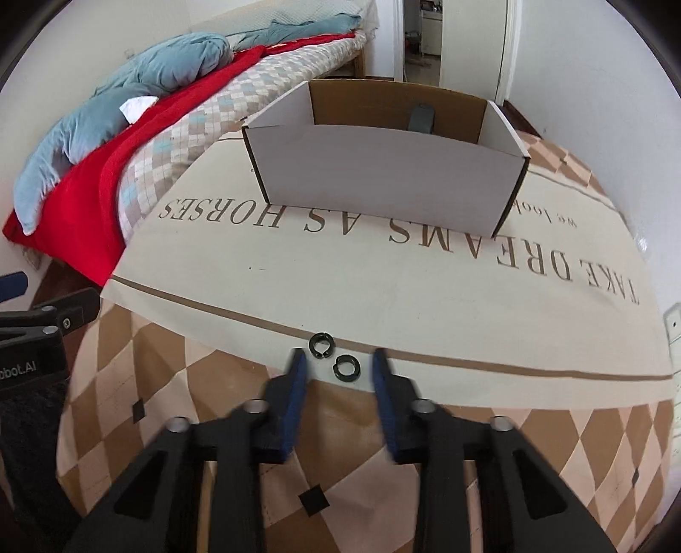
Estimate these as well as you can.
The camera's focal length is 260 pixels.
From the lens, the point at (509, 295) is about 142 millimeters away.
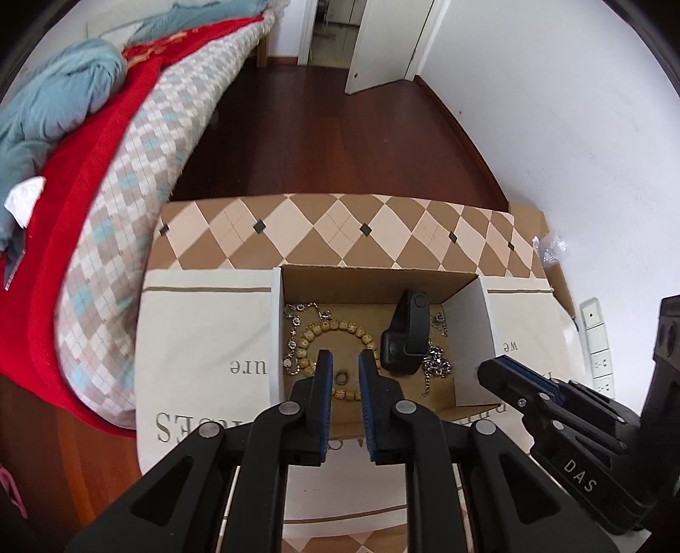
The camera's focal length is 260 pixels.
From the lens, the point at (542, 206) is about 794 millimeters away.
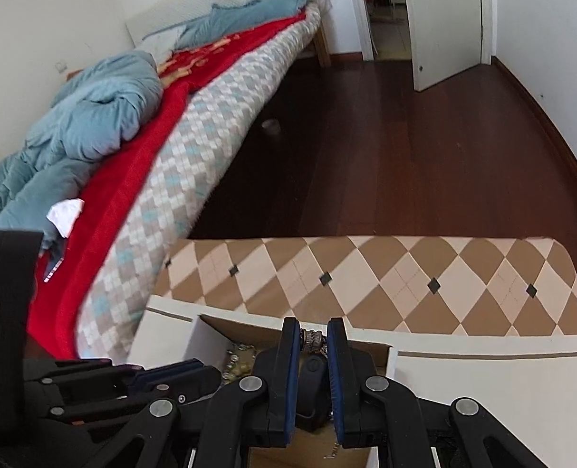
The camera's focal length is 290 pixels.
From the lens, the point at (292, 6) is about 1252 millimeters away.
